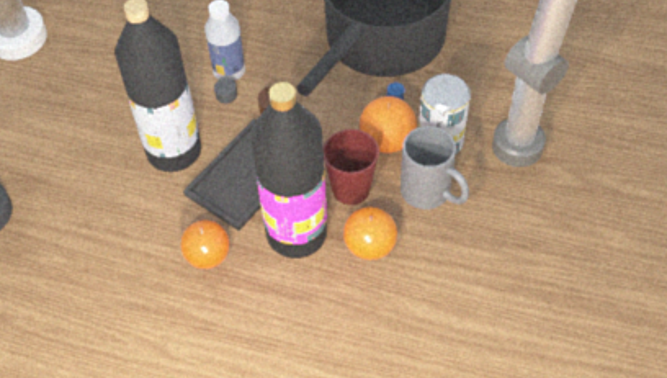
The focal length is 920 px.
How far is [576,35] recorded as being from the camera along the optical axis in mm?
1522

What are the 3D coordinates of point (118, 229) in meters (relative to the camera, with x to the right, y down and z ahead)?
(-0.315, 0.061, 1.332)

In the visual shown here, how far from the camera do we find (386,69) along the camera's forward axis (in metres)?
1.467

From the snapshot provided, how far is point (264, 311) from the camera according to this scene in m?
1.257

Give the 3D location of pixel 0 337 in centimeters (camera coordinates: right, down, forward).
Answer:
(-45.7, 20.6, 123.8)

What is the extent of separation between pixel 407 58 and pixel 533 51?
28.4 centimetres

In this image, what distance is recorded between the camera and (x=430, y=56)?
1.484m

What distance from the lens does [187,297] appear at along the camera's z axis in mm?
1270

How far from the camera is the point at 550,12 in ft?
3.779

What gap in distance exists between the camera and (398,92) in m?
1.427

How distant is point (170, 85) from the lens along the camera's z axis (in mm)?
1237

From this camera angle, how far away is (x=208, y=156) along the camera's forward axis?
1404mm

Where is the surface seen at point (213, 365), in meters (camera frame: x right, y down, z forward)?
(-0.158, 0.232, 1.214)
